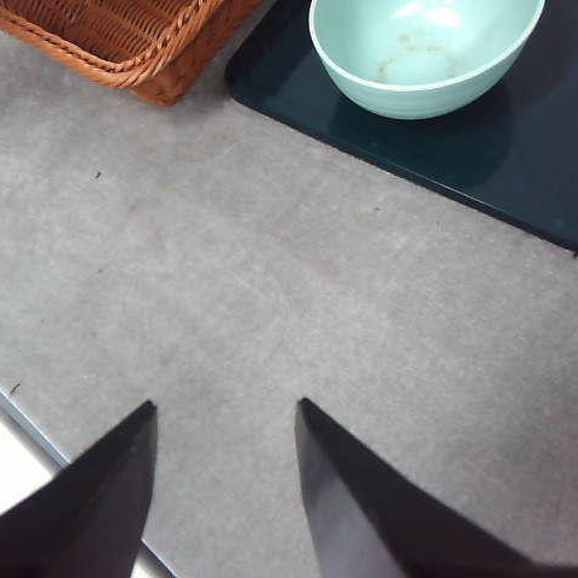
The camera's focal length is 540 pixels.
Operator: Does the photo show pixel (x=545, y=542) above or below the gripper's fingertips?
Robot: below
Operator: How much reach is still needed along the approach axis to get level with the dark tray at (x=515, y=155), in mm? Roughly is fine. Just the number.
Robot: 207
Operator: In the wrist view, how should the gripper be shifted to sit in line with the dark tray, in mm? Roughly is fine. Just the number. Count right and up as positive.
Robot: 163, 30
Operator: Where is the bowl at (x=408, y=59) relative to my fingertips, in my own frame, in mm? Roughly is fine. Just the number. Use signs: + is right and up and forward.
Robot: 117, 82, 272
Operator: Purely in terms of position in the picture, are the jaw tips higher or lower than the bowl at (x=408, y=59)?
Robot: lower
